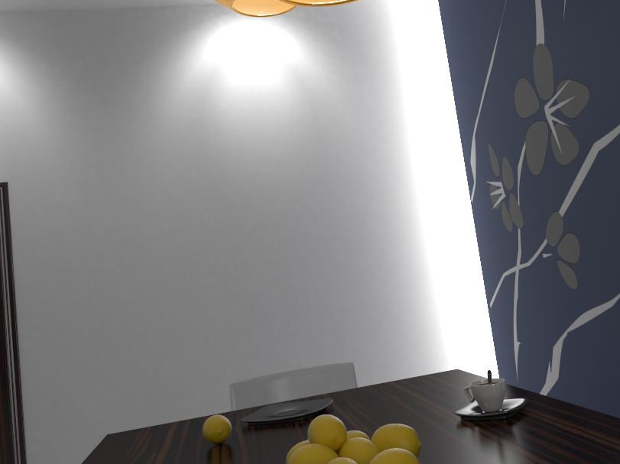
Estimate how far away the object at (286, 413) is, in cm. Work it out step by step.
Edges: (242, 418), (327, 406)
True size ≈ 24.4 cm
Apparent size = √((327 - 242)² + (418 - 406)²) = 86 px
Focal length ≈ 680 px
Distance = focal length × true size / apparent size = 680 × 24.4 / 86 = 192.9 cm
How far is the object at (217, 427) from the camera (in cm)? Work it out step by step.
Edges: (202, 429), (231, 429)
True size ≈ 7.3 cm
Apparent size = 231 - 202 = 29 px
Distance = focal length × true size / apparent size = 680 × 7.3 / 29 = 171.2 cm
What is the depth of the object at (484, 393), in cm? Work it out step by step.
Edges: (464, 391), (505, 391)
True size ≈ 9.5 cm
Apparent size = 505 - 464 = 41 px
Distance = focal length × true size / apparent size = 680 × 9.5 / 41 = 157.6 cm
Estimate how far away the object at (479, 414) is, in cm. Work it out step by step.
Edges: (454, 411), (523, 407)
True size ≈ 15.9 cm
Apparent size = √((523 - 454)² + (411 - 407)²) = 69 px
Distance = focal length × true size / apparent size = 680 × 15.9 / 69 = 156.7 cm
